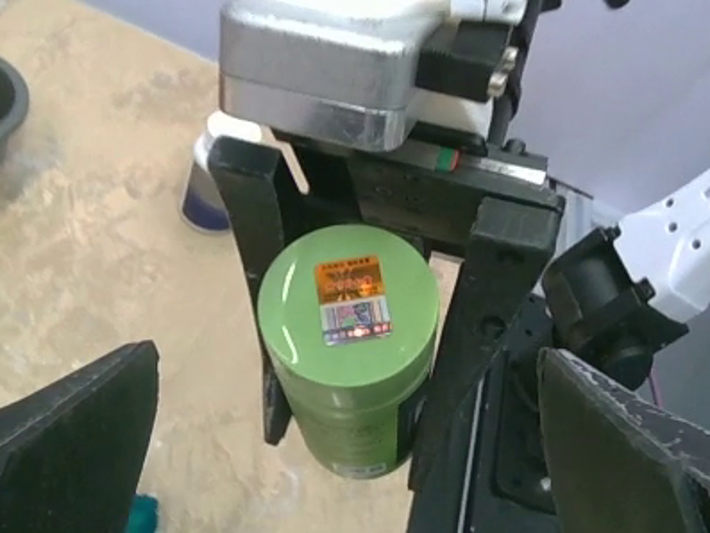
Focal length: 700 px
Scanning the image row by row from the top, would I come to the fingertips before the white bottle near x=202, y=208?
no

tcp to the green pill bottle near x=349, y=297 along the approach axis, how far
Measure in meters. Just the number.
0.036

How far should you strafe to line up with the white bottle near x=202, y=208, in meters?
left: 0.125

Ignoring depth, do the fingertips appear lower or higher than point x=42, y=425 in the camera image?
higher

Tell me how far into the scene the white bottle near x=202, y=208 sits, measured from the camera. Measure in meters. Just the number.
0.521

